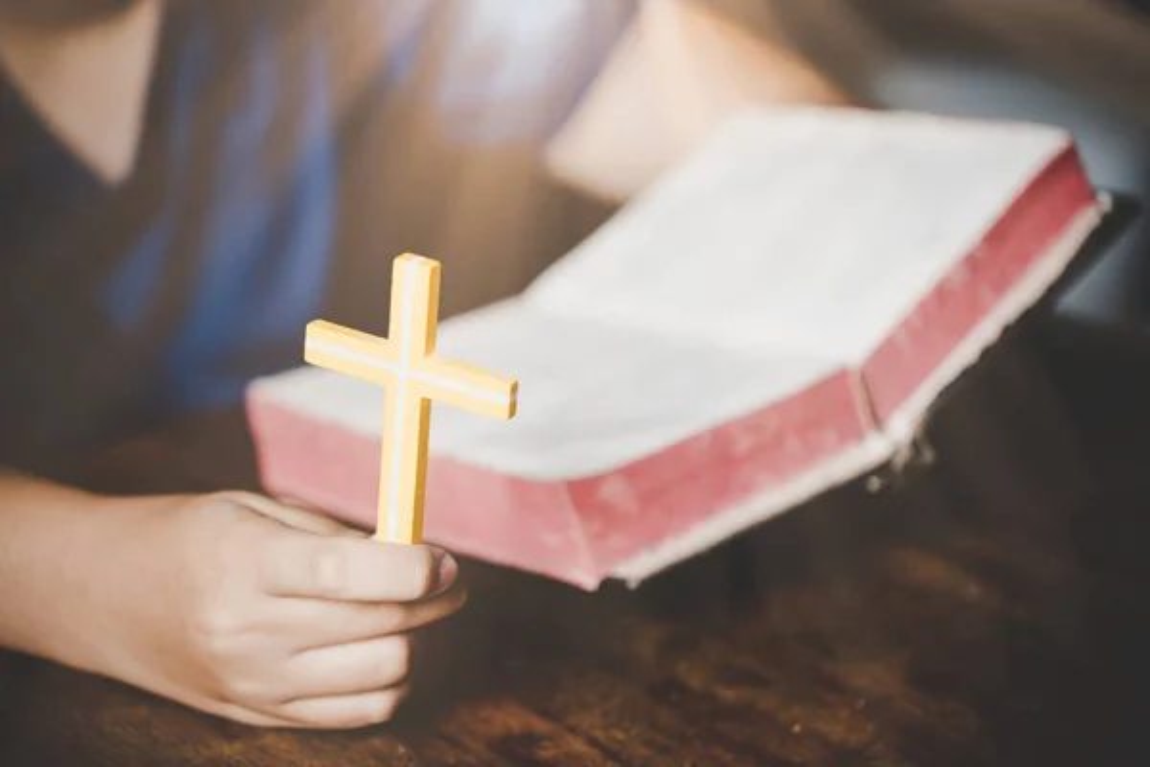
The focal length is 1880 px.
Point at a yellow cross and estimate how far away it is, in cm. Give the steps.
Location: (409, 388)
Edge pixels: (397, 257), (416, 541)
Apparent size = sqrt((416 - 397)^2 + (541 - 257)^2) = 285 px
Physical size: about 7.5 cm
Depth = focal length * physical size / apparent size = 1880 * 7.5 / 285 = 49.5 cm
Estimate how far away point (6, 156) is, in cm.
71.2
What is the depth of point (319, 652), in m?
0.489
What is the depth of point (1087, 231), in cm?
62.0
